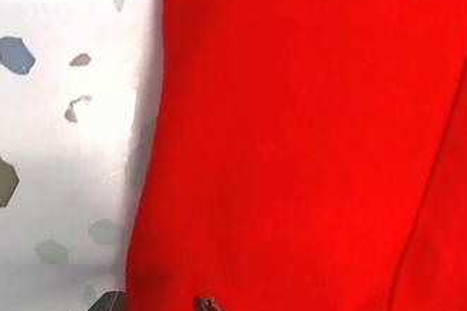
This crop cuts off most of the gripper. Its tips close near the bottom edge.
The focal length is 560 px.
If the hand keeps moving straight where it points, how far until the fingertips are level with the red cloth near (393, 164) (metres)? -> ~0.058 m
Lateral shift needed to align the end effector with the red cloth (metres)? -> 0.079 m right
